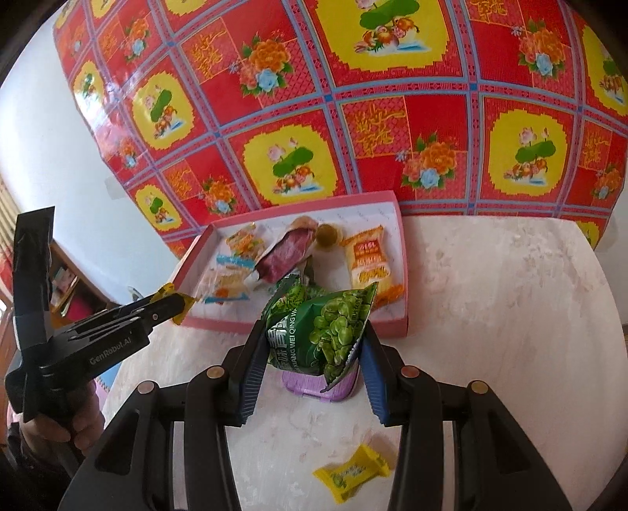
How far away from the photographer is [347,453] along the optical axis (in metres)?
0.131

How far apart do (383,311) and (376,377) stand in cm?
12.9

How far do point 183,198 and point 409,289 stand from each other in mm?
361

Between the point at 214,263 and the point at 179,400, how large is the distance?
286 millimetres

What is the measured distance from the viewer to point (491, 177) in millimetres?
209

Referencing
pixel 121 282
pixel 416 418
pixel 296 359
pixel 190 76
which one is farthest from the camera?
pixel 121 282

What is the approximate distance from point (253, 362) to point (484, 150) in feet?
0.915

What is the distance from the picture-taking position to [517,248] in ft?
0.628

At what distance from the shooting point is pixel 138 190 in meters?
0.357

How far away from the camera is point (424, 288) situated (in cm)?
20.7

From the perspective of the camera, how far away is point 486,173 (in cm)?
20.8

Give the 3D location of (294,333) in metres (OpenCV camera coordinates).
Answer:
(-0.009, 0.031, 0.103)

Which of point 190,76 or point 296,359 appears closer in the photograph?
point 296,359

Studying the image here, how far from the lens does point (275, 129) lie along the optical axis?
240 millimetres

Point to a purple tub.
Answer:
(338, 387)

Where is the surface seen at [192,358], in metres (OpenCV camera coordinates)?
(-0.134, 0.105, 0.226)

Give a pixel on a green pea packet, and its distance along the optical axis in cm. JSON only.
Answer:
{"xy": [326, 330], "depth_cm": 10.4}

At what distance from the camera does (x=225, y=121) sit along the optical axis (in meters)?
0.239

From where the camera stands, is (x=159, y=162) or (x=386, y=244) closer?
(x=386, y=244)
